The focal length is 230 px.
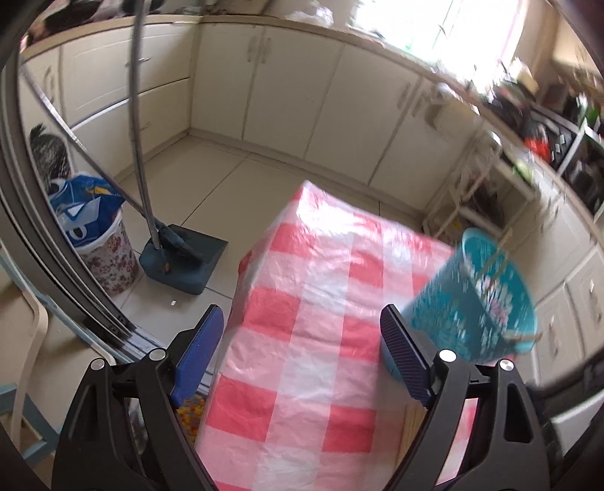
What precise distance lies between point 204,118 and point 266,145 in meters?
0.420

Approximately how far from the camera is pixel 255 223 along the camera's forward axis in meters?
0.919

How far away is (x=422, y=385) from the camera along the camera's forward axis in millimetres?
61

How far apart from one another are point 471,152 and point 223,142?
4.438ft

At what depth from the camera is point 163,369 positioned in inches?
2.45

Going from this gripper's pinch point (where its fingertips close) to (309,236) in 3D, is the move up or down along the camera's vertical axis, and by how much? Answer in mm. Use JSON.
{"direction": "up", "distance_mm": 48}

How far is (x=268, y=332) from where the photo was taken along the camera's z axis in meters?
0.228

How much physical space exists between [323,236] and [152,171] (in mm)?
1066

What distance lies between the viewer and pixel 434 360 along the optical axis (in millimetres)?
67

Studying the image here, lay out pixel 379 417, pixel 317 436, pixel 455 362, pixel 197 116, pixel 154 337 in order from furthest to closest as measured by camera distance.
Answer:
pixel 197 116 > pixel 154 337 > pixel 379 417 > pixel 317 436 > pixel 455 362

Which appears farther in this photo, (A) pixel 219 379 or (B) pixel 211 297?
(B) pixel 211 297

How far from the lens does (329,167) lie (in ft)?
3.896

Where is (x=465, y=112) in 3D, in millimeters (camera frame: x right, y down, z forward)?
(671, -541, 651)

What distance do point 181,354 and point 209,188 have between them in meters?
1.026

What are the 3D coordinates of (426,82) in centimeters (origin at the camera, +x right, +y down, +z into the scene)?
(55.0, -71.4, 71.7)

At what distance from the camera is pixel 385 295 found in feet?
0.997

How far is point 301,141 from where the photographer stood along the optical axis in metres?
1.120

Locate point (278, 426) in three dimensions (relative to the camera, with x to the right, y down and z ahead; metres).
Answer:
(-0.020, 0.167, 0.166)

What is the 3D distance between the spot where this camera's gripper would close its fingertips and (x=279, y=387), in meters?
0.121

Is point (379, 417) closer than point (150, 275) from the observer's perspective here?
Yes

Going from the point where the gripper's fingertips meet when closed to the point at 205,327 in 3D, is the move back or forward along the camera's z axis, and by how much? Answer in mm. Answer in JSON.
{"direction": "back", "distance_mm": 39}

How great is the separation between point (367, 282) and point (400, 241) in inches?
5.10

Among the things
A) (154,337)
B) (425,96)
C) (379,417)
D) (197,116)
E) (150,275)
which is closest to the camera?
(379,417)

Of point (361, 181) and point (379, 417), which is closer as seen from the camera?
point (379, 417)

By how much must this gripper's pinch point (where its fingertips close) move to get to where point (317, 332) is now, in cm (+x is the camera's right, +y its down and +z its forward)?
(1.9, 6.1, 11.3)

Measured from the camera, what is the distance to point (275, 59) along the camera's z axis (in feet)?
2.686

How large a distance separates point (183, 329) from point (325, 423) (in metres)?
0.546
